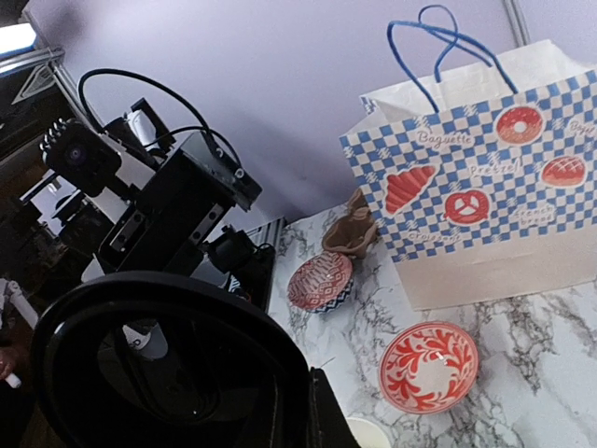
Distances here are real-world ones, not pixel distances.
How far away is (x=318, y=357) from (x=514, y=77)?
478 mm

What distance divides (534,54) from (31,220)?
12.166 feet

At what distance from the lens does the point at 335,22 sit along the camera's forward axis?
58.4 centimetres

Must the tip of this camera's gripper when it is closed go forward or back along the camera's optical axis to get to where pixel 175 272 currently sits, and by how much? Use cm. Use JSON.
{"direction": "forward", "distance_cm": 13.9}

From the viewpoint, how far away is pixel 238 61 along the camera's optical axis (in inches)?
25.24

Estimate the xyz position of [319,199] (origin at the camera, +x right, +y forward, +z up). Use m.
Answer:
(0.074, 0.826, 0.058)

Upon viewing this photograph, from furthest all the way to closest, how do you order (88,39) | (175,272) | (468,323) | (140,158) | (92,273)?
(88,39) → (468,323) → (140,158) → (175,272) → (92,273)

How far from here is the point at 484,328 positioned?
35.2 centimetres

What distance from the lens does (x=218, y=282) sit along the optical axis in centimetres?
77.2

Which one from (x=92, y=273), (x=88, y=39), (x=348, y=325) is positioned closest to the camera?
(x=92, y=273)

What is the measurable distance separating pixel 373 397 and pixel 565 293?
293mm

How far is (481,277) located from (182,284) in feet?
1.303

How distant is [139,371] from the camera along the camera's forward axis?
0.283 feet

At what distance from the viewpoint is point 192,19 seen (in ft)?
1.924

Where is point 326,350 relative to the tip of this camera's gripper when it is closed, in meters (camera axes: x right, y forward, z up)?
(0.053, 0.370, -0.145)

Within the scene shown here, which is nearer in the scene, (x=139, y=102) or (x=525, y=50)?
(x=525, y=50)

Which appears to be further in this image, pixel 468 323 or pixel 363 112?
pixel 363 112

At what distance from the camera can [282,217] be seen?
2.841ft

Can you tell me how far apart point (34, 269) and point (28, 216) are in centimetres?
54.2

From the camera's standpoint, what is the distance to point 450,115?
249mm

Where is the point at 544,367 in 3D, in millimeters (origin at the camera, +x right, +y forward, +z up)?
(293, 264, -168)

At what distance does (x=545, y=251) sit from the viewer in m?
0.297

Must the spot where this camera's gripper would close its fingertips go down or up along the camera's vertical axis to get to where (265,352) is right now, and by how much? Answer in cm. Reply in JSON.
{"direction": "up", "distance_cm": 1.8}

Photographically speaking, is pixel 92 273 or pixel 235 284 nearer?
pixel 92 273

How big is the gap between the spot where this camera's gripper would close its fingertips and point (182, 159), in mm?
175

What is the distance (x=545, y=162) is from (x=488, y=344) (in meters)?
0.229

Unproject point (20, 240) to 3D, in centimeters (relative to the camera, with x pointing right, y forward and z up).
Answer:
(-270.9, 242.3, -18.6)
